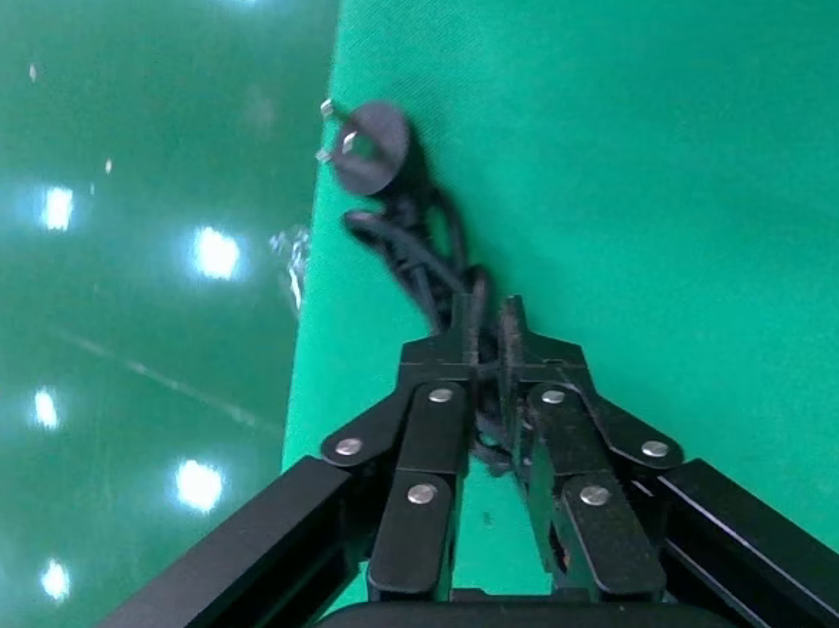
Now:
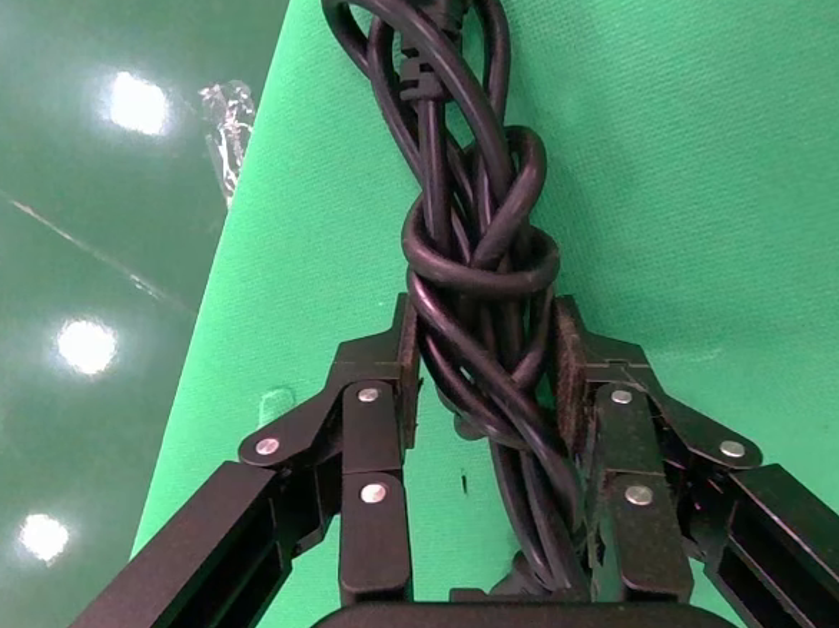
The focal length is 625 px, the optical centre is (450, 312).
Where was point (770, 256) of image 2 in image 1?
[649, 324]
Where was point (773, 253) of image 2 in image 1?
[650, 322]
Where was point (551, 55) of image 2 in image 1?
[487, 220]
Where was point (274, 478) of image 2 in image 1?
on the gripper
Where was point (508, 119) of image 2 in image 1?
[468, 262]
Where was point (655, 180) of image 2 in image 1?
[567, 287]
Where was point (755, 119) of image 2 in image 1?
[616, 239]
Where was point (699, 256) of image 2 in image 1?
[606, 331]
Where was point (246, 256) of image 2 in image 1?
[319, 382]
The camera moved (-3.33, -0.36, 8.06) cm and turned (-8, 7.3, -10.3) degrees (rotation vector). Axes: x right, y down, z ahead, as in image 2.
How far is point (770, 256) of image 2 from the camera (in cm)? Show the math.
Match in image 1: (649, 324)
Lens distortion: small
Without the rotation = (649, 324) rotated by (8, -7.3, 10.3) degrees = (568, 265)
Disparity in x = 568 - 770 = -202 px
Pixels from centre = 568 - 450 = 118 px
Depth = (focal length * move right - pixels from centre * move ahead) / disparity = (625 * (-3.33) - 118 * 8.06) / (-202) = (-2081.25 - 951.08) / (-202) = -3032.33 / (-202) = 15.0 cm
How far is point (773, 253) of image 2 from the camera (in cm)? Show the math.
Match in image 1: (650, 322)
Lens distortion: small
Without the rotation = (650, 322) rotated by (8, -7.3, 10.3) degrees = (569, 264)
Disparity in x = 569 - 773 = -204 px
Pixels from centre = 569 - 450 = 119 px
Depth = (focal length * move right - pixels from centre * move ahead) / disparity = (625 * (-3.33) - 119 * 8.06) / (-204) = (-2081.25 - 959.14) / (-204) = -3040.39 / (-204) = 14.9 cm
